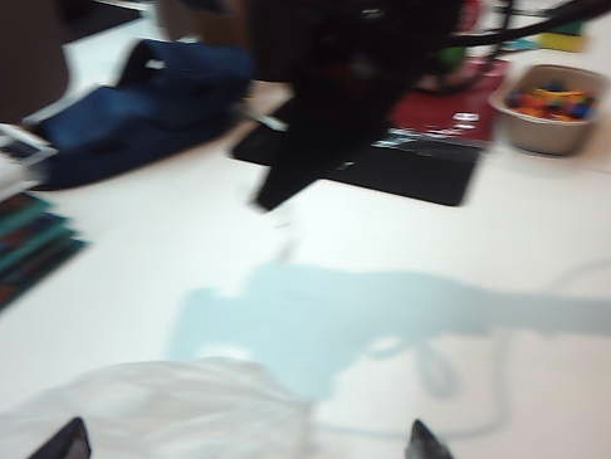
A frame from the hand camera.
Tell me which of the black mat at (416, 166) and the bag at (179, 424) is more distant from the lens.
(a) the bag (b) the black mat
b
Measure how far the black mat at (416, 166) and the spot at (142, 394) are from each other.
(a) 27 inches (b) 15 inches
b
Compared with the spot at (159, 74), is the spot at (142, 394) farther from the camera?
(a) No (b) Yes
a
